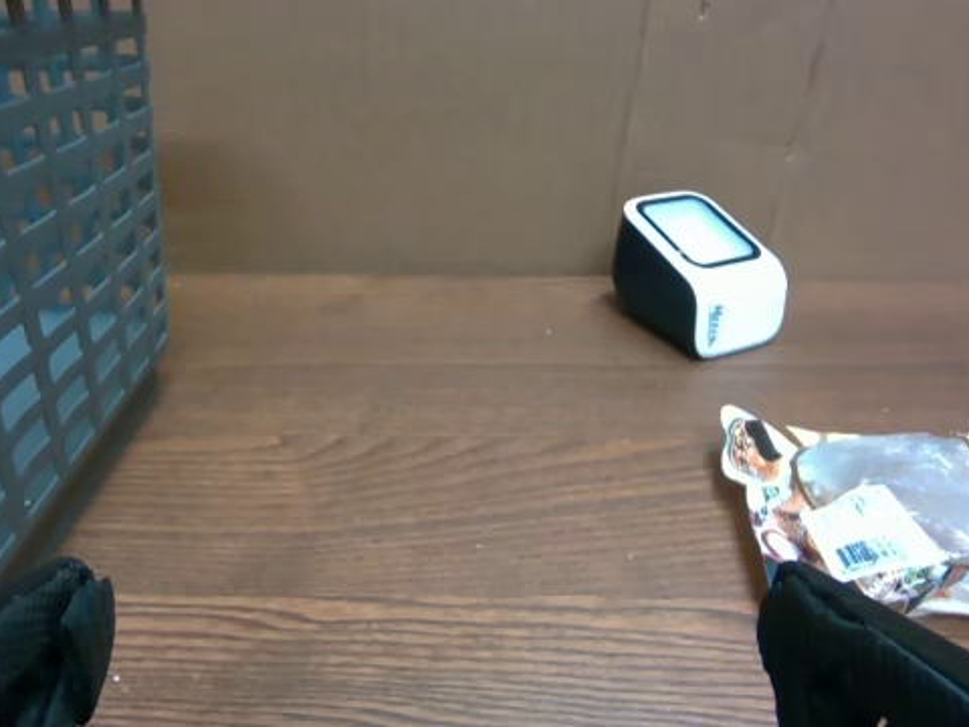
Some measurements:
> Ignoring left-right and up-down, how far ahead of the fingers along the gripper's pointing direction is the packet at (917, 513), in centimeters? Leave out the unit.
16.3
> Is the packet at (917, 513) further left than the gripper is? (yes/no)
no
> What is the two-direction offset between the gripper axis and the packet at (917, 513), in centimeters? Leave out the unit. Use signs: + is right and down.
(22.7, 11.6)
